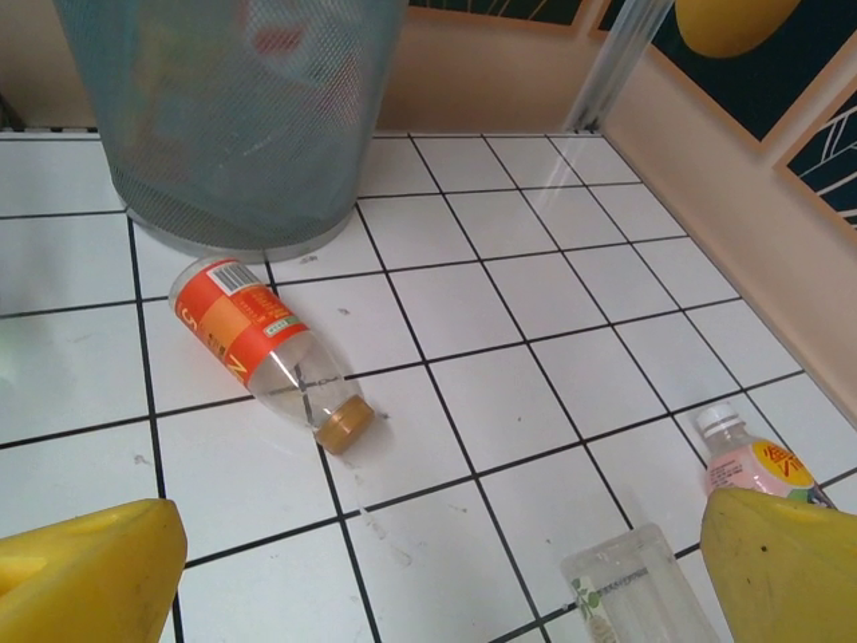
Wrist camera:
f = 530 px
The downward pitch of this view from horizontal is 49°.
